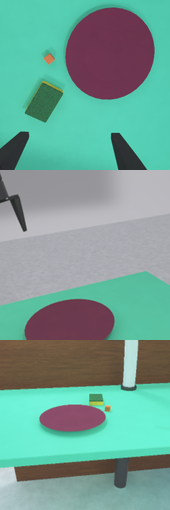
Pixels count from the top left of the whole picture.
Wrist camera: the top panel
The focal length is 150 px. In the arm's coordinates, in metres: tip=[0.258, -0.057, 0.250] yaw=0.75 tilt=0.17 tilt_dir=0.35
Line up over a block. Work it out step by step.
Block: at (49, 58)
Spot straight below the gripper: (61, 66)
Offset right in the image ≈ -0.033 m
Offset up in the image ≈ 0.025 m
Image right, in the arm's axes = (cos(yaw), sin(yaw)) = (cos(0.75), sin(0.75)) = (0.732, 0.682)
Image up, in the arm's axes = (-sin(yaw), cos(yaw)) = (-0.682, 0.732)
Move = offset right · image right + offset up · image up = -0.033 · (0.732, 0.682) + 0.025 · (-0.682, 0.732) = (-0.041, -0.004) m
New position = tip + move = (0.258, -0.057) + (-0.041, -0.004) = (0.217, -0.061) m
Length of the move = √((-0.041)² + (-0.004)²) = 0.041 m
Lined up already (within 0.02 m)? 0.041 ≥ 0.02, so no
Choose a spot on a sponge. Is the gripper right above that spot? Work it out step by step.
Sponge: at (44, 101)
Spot straight below the gripper: (61, 66)
Offset right in the image ≈ -0.050 m
Offset up in the image ≈ -0.092 m
Image right, in the arm's axes = (cos(yaw), sin(yaw)) = (cos(0.75), sin(0.75)) = (0.732, 0.682)
Image up, in the arm's axes = (-sin(yaw), cos(yaw)) = (-0.682, 0.732)
Move = offset right · image right + offset up · image up = -0.050 · (0.732, 0.682) + (-0.092) · (-0.682, 0.732) = (0.026, -0.101) m
New position = tip + move = (0.258, -0.057) + (0.026, -0.101) = (0.284, -0.158) m
Length of the move = √(0.026² + (-0.101)²) = 0.104 m
Lined up (within 0.02 m)? 0.104 ≥ 0.02, so no
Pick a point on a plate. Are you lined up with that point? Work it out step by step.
Plate: at (110, 53)
Spot straight below the gripper: (61, 66)
Offset right in the image ≈ 0.138 m
Offset up in the image ≈ 0.035 m
Image right, in the arm's axes = (cos(yaw), sin(yaw)) = (cos(0.75), sin(0.75)) = (0.732, 0.682)
Image up, in the arm's axes = (-sin(yaw), cos(yaw)) = (-0.682, 0.732)
Move = offset right · image right + offset up · image up = 0.138 · (0.732, 0.682) + 0.035 · (-0.682, 0.732) = (0.077, 0.120) m
New position = tip + move = (0.258, -0.057) + (0.077, 0.120) = (0.335, 0.063) m
Length of the move = √(0.077² + 0.120²) = 0.143 m
Lined up (within 0.02 m)? 0.143 ≥ 0.02, so no
